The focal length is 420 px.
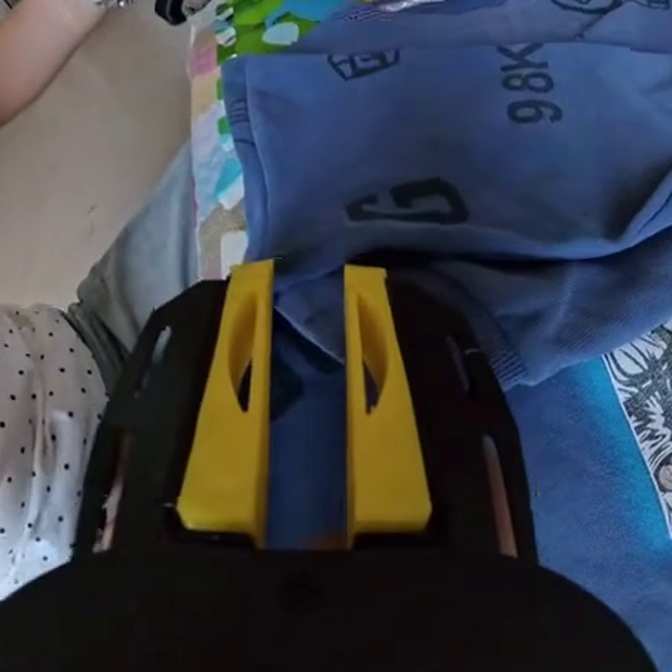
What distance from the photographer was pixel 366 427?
0.251 ft

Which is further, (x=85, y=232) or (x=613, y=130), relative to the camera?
(x=85, y=232)

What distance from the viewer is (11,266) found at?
154.0cm

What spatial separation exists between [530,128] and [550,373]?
6.71 inches

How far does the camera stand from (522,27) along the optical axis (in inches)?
12.01

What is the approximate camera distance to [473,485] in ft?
0.226

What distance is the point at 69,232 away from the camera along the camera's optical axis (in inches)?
58.91

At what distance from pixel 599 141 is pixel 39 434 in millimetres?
555

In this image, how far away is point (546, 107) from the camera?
0.245 meters

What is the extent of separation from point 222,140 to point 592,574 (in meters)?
0.423

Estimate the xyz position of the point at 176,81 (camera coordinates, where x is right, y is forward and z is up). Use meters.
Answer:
(-0.783, 1.703, 1.239)

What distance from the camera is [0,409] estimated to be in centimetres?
33.0

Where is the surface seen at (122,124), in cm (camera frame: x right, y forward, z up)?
(-105.0, 170.3, 101.9)

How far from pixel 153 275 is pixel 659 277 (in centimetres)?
54.5

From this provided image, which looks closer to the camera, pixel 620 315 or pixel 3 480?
pixel 620 315

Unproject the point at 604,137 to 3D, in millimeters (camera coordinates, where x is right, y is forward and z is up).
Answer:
(184, 228, 125)

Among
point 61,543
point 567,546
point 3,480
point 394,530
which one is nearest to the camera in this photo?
point 394,530

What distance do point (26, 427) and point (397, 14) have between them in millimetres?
585

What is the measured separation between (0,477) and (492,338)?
431mm

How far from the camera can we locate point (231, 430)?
0.075m

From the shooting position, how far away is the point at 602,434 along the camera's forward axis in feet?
0.579

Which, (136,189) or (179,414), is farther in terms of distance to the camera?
(136,189)

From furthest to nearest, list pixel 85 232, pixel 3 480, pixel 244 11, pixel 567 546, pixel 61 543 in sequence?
1. pixel 85 232
2. pixel 244 11
3. pixel 61 543
4. pixel 3 480
5. pixel 567 546
